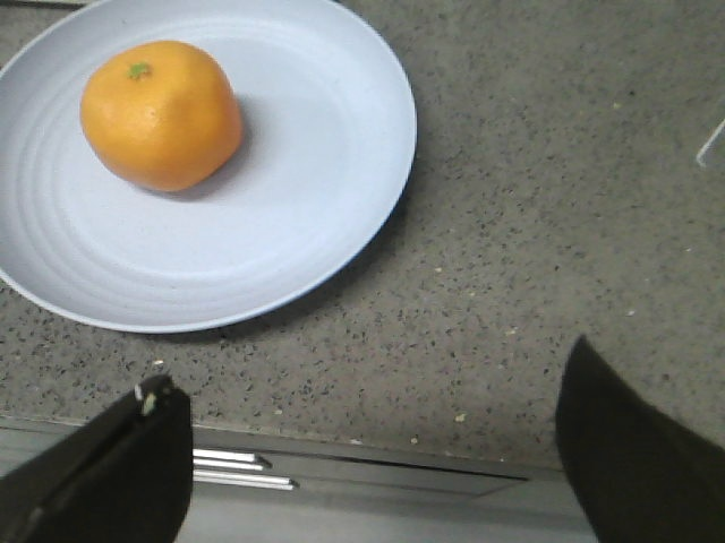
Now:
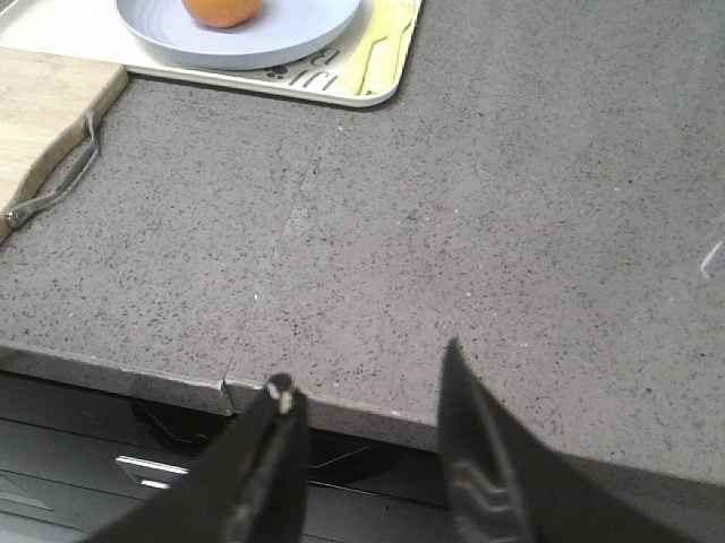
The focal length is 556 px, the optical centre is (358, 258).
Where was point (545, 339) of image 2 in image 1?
[536, 322]
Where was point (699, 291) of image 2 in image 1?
[722, 235]
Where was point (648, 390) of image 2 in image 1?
[665, 377]
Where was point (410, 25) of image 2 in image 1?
out of view
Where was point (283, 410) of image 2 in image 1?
on the gripper
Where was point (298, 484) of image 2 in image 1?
on the gripper
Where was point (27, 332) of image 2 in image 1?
out of view
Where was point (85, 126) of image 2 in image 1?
out of view
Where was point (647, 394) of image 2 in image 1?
[664, 382]
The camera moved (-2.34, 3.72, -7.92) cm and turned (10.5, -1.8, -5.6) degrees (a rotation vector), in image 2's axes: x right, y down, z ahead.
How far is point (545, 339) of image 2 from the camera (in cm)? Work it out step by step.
Same point in image 1: (536, 322)
Lens distortion: small
With the camera's turn undone = (536, 322) rotated by (-10.5, 1.8, 5.6) degrees = (551, 449)
Parallax in y = 449 - 339 = 110 px
Pixels from centre = 449 - 258 = 191 px
Depth = (focal length * move down - pixels from centre * move ahead) / parallax = (556 * 3.72 - 191 * (-7.92)) / 110 = (2068.32 - (-1512.72)) / 110 = 3581.04 / 110 = 32.6 cm
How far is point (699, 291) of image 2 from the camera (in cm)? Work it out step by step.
Same point in image 1: (722, 235)
Lens distortion: small
With the camera's turn undone = (722, 235) rotated by (-10.5, 1.8, 5.6) degrees = (749, 376)
Parallax in y = 376 - 291 = 85 px
Pixels from centre = 376 - 258 = 118 px
Depth = (focal length * move down - pixels from centre * move ahead) / parallax = (556 * 3.72 - 118 * (-7.92)) / 85 = (2068.32 - (-934.56)) / 85 = 3002.88 / 85 = 35.3 cm
